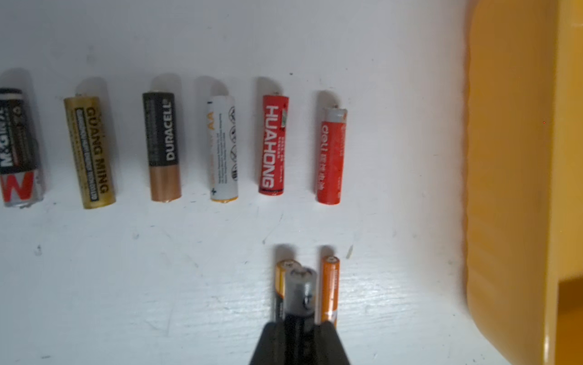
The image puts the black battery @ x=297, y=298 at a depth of 89mm.
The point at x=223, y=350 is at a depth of 178mm.
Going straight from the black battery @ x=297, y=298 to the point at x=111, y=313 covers 124mm.
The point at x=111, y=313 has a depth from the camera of 164mm.
